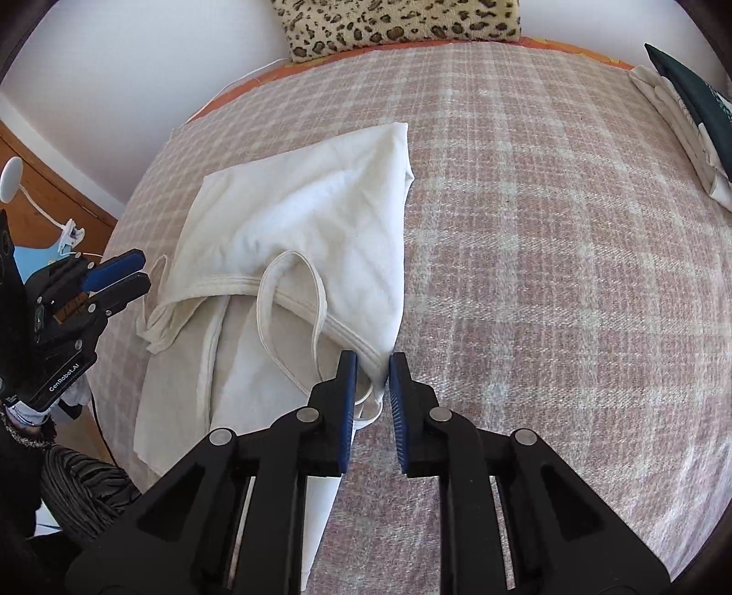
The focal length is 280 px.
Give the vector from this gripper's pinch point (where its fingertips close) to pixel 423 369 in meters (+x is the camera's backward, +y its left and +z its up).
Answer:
(-0.004, -0.026, -0.003)

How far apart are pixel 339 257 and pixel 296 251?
0.083ft

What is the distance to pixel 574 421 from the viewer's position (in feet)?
0.33

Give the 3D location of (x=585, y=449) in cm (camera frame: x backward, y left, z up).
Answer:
(-9.3, -11.0, -8.1)

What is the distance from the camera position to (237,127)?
30.9cm

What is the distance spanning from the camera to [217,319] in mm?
181

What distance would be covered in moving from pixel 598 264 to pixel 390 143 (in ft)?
0.47

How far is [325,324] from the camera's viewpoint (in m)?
0.13

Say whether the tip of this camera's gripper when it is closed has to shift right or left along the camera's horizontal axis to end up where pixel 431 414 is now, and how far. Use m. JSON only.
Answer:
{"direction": "right", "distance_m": 0.018}

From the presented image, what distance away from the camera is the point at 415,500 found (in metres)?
0.11

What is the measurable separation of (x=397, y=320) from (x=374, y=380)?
0.03 metres

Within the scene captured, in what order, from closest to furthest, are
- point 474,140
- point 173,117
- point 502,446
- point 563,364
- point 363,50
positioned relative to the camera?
point 502,446
point 563,364
point 474,140
point 363,50
point 173,117

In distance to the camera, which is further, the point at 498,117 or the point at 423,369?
the point at 498,117

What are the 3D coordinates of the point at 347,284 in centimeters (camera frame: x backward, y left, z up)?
(-13.4, 1.0, 0.2)

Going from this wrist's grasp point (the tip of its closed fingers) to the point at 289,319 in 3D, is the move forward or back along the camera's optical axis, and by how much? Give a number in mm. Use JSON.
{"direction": "forward", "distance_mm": 23}

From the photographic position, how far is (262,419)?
146mm

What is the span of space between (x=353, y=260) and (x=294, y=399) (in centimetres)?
8.3

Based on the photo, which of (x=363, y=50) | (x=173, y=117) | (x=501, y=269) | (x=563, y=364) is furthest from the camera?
(x=173, y=117)

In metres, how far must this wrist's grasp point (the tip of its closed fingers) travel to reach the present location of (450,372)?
0.04

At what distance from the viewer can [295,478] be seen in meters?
0.05

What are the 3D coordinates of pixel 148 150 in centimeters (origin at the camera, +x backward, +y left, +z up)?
(-70.7, 81.4, 51.0)

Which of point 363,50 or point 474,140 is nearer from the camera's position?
point 474,140

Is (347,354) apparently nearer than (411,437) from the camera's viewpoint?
No

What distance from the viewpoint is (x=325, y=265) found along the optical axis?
14.0 cm

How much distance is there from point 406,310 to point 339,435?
84 millimetres

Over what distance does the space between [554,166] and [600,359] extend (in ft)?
0.42

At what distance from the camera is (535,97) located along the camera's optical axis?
0.18 meters
